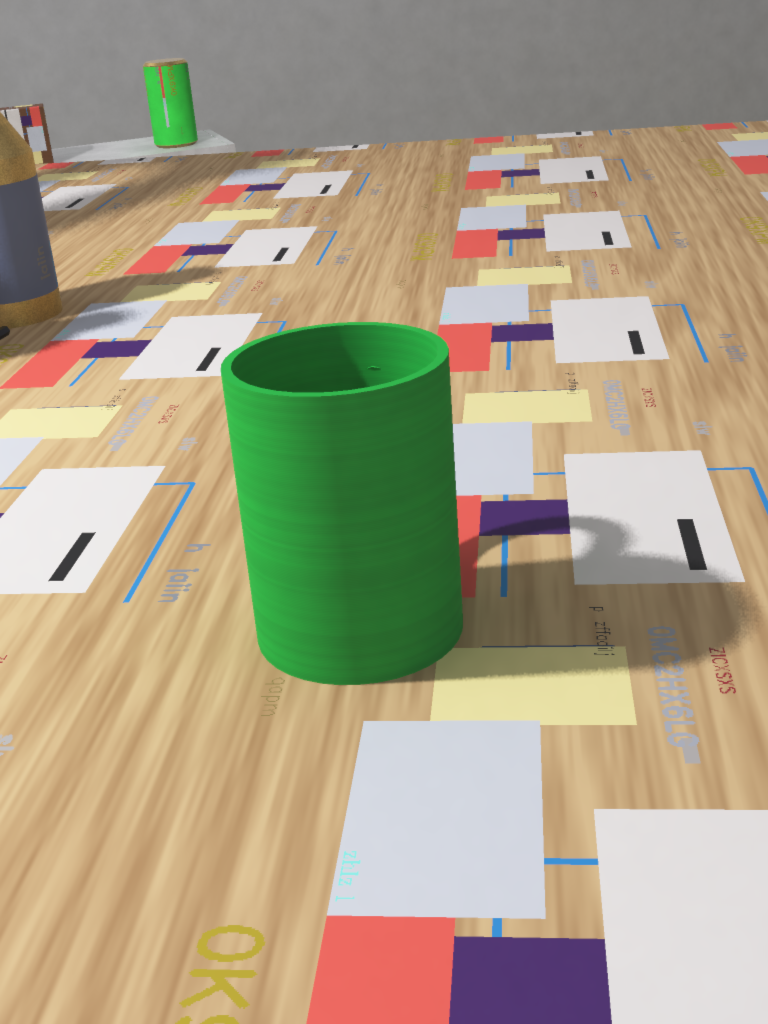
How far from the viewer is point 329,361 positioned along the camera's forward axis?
1.268 feet

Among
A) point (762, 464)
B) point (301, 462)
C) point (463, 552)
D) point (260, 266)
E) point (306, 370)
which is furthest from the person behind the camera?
point (260, 266)

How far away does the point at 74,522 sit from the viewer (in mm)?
482

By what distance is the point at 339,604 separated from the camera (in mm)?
353

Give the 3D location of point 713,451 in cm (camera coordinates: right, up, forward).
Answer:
(13.4, 2.5, 49.9)

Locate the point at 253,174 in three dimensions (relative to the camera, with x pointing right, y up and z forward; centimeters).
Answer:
(-12.2, 31.5, 114.7)

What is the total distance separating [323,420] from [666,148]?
0.884m

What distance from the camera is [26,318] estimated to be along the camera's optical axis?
2.424 feet

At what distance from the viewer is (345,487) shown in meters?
0.337

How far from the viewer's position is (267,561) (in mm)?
358

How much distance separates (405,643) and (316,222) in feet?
2.089

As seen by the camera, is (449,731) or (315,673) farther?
(315,673)

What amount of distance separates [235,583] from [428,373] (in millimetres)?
127

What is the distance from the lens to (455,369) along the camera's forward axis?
0.612m

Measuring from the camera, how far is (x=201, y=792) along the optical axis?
0.324m

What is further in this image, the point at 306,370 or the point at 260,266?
the point at 260,266
